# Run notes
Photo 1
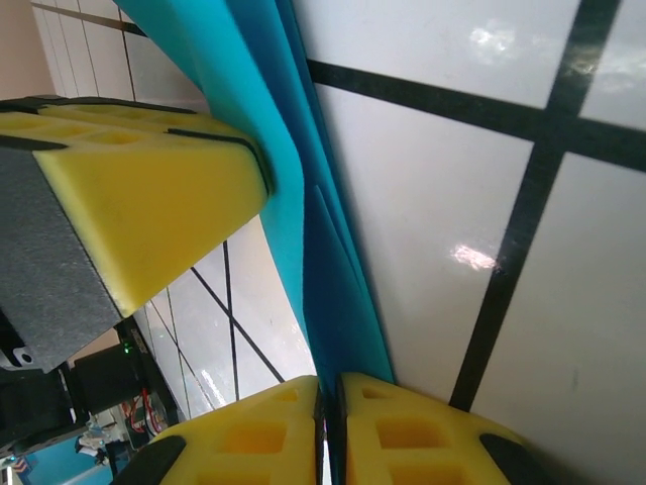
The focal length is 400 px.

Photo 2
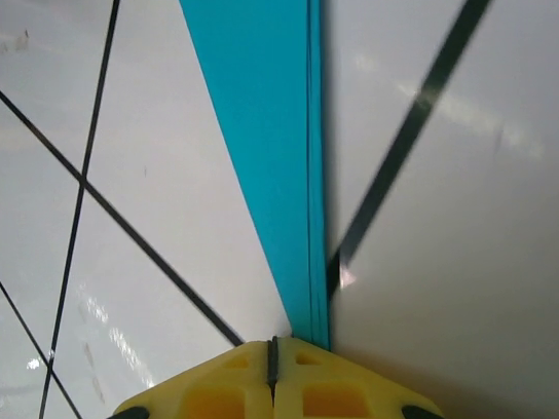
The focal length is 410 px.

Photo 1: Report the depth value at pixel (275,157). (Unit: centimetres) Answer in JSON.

{"result_cm": 9}

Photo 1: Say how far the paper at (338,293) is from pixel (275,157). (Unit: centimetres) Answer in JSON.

{"result_cm": 3}

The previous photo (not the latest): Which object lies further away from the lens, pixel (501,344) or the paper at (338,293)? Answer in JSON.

{"result": "paper at (338,293)"}

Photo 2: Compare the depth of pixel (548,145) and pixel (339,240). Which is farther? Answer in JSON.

{"result": "pixel (339,240)"}

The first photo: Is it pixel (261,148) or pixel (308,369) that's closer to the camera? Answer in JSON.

{"result": "pixel (261,148)"}

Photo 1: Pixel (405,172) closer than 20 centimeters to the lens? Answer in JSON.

{"result": true}

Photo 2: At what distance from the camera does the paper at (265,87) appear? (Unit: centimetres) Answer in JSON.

{"result_cm": 9}

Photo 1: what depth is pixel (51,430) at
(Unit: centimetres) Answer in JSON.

{"result_cm": 36}

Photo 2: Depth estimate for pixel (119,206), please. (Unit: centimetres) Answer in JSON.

{"result_cm": 13}

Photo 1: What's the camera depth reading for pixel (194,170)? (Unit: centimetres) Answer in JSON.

{"result_cm": 8}

